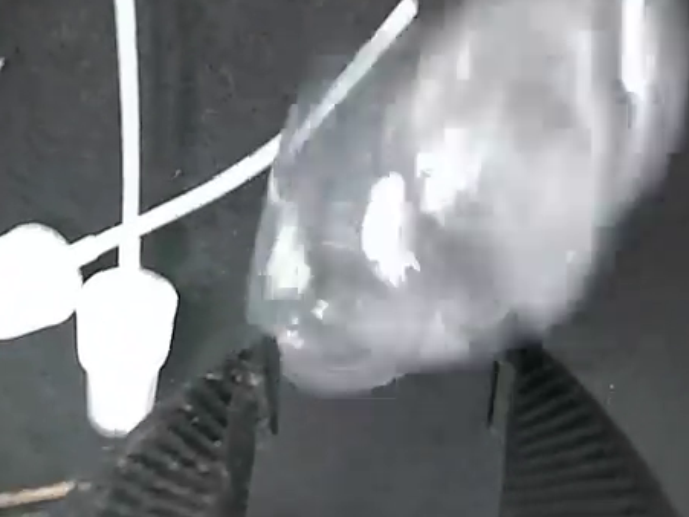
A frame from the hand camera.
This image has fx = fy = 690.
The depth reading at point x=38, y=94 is 150 mm.
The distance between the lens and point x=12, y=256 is 171 mm.
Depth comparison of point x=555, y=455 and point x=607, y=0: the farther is point x=607, y=0.
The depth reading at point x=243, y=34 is 139 mm.
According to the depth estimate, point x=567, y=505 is 91 mm from the camera.
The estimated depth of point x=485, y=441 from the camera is 193 mm.
